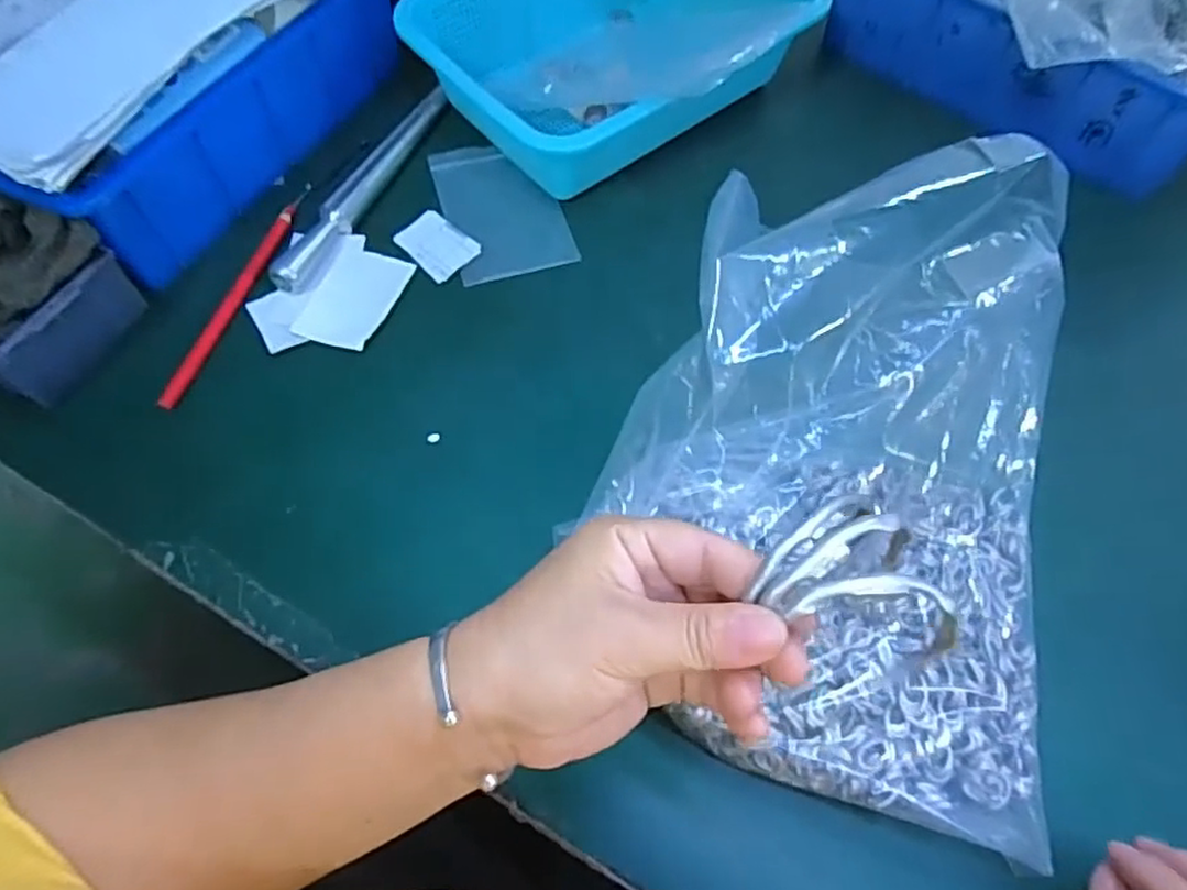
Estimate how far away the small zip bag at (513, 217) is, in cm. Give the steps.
Endpoints: (477, 146), (511, 278)
Actual size ≈ 9.6 cm
Size in pixels = √((511 − 477)² + (278 − 146)²) = 136 px
Focal length ≈ 740 px
Distance from the camera = focal length × actual size ÷ size in pixels = 740 × 9.6 ÷ 136 = 52.2 cm
